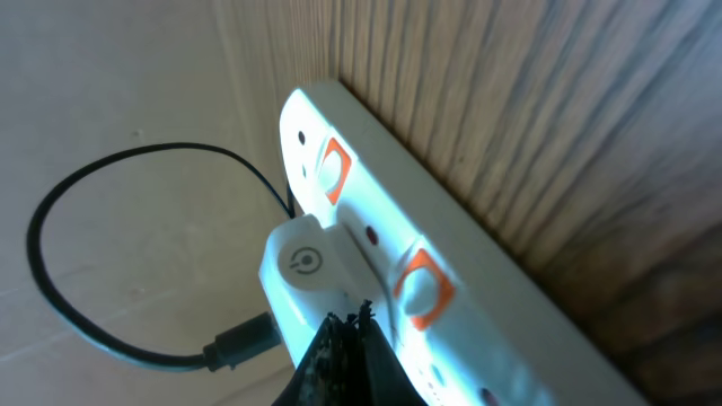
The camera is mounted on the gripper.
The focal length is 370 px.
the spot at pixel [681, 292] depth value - 6 centimetres
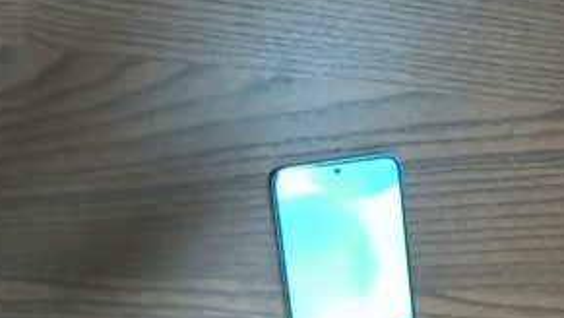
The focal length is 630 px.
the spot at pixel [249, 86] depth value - 35 centimetres
